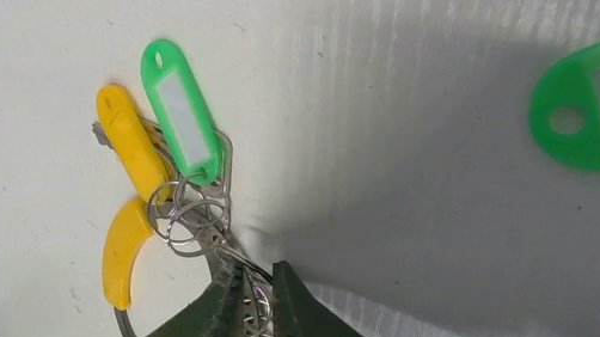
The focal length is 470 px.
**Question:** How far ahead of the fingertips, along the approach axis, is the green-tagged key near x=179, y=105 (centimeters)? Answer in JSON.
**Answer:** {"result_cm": 4.0}

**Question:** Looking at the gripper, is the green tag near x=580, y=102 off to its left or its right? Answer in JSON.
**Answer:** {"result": "right"}

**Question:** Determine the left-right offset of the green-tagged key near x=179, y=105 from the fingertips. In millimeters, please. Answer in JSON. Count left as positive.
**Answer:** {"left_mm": 25}

